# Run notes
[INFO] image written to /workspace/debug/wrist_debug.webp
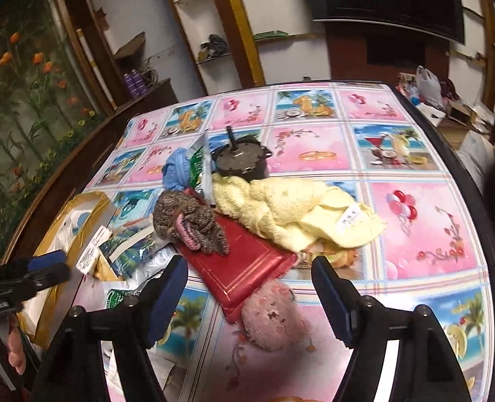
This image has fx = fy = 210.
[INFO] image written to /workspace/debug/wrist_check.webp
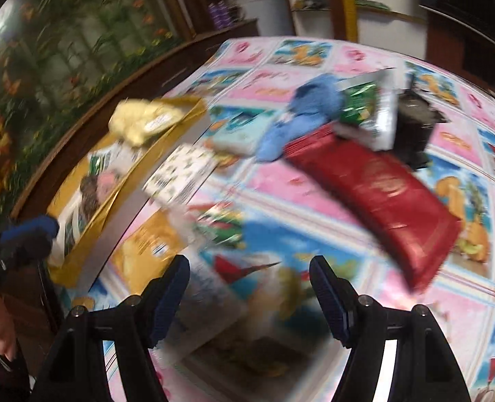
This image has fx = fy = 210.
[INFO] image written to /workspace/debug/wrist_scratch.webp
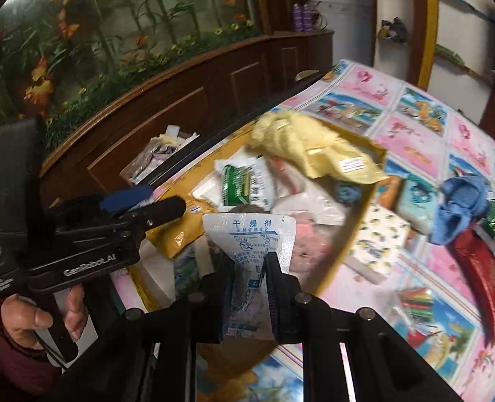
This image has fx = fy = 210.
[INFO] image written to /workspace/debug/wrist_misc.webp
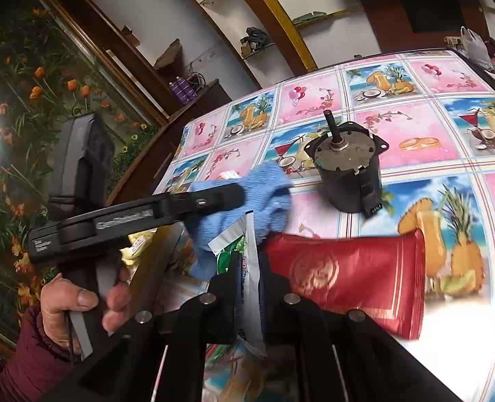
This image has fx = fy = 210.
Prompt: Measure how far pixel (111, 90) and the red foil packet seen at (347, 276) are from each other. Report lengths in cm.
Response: 154.4cm

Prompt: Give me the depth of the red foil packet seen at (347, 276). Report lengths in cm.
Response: 12.7cm

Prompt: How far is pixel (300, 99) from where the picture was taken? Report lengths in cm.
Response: 36.5cm

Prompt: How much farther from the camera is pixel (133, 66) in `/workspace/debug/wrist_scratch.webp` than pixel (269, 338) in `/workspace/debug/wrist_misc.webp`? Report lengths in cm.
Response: 60.7cm

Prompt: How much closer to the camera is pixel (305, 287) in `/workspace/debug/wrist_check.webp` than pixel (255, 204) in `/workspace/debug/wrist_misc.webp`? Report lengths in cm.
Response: 3.4cm

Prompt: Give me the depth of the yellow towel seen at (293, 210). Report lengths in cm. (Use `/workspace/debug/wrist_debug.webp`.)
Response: 18.4cm

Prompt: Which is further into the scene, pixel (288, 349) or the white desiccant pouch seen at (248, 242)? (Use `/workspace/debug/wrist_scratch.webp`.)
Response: pixel (288, 349)

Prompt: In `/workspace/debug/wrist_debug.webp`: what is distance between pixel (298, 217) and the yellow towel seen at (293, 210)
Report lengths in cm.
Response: 1.3cm

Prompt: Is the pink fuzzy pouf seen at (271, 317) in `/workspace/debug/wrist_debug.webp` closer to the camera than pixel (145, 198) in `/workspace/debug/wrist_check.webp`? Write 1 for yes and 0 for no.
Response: 1

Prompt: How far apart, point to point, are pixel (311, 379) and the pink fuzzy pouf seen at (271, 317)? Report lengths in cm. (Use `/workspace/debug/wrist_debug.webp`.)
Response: 6.5cm

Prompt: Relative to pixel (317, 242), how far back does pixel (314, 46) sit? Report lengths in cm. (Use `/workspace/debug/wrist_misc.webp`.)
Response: 90.6cm

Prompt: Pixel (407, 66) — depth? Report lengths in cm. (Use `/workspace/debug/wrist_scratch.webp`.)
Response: 87.2cm

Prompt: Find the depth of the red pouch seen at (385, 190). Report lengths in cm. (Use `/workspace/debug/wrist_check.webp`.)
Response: 13.6cm

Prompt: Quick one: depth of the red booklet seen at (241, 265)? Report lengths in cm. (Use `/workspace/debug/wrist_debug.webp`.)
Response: 17.9cm

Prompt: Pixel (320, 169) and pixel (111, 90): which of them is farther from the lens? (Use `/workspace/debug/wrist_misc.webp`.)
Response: pixel (111, 90)

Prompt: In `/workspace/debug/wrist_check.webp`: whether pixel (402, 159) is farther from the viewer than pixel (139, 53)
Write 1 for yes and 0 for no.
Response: 0

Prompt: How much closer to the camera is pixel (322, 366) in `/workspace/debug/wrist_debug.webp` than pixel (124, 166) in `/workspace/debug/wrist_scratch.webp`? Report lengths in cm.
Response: 71.5cm

